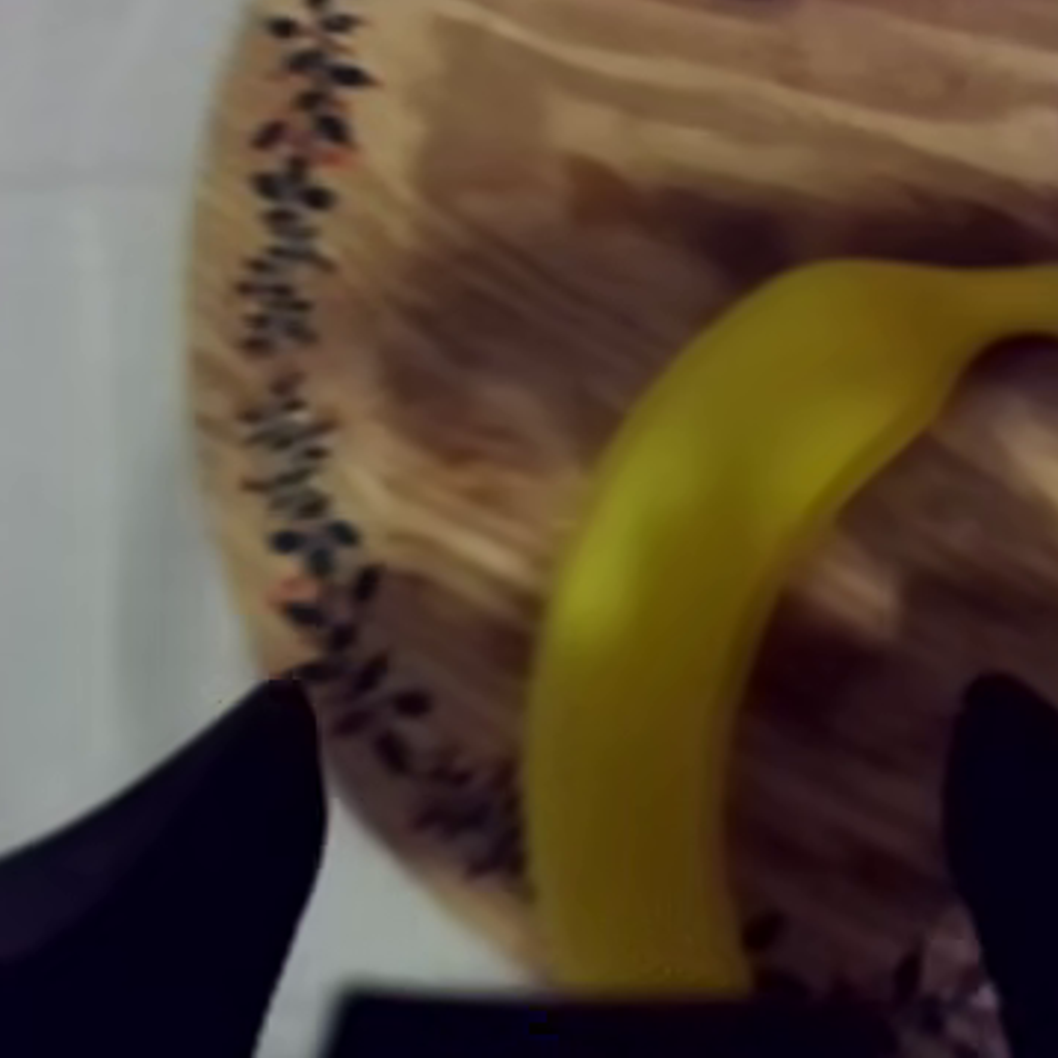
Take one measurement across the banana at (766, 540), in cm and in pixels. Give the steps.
Real size: about 12.1 cm
Opposite edges: (549, 970), (905, 266)
Size in pixels = sqrt((905 - 549)^2 + (970 - 266)^2) = 789 px
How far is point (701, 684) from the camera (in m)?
0.161
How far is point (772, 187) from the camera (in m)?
0.191
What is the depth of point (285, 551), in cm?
20.2
